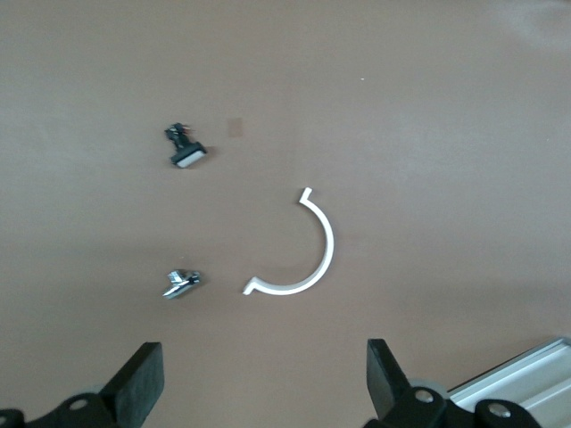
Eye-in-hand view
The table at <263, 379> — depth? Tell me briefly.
Around 57.2 centimetres.
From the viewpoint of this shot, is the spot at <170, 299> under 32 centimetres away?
Nope
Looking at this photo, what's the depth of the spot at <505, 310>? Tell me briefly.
Maybe 57.9 centimetres.
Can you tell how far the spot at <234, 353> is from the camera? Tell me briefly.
I'd estimate 56.7 centimetres.
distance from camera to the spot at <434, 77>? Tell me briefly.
Its depth is about 54.6 centimetres.
